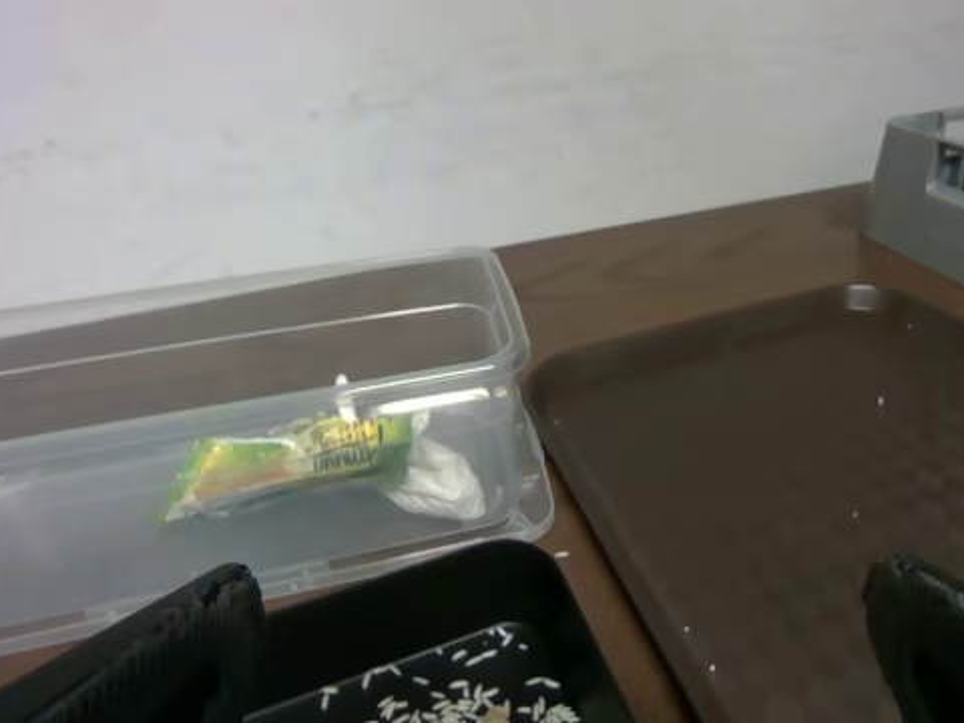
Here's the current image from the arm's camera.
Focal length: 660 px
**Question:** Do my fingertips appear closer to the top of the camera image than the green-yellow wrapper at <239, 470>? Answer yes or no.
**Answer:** No.

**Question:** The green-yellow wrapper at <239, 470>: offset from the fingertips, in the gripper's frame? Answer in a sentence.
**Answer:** The gripper should go 16.4 centimeters to the left, 12.4 centimeters down and 20.3 centimeters forward.

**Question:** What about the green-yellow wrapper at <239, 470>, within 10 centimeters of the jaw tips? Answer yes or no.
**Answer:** no

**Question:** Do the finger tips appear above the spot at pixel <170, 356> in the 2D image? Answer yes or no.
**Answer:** No.

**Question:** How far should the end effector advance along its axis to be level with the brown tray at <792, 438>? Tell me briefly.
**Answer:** 23.7 centimeters.

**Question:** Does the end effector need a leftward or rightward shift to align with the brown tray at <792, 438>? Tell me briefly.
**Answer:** Looks like right.

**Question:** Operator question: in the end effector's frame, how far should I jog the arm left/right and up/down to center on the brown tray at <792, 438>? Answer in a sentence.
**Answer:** In the gripper's own frame, pointing the fingers straight at the brown tray at <792, 438> calls for a shift of 13.0 centimeters to the right and 12.6 centimeters down.

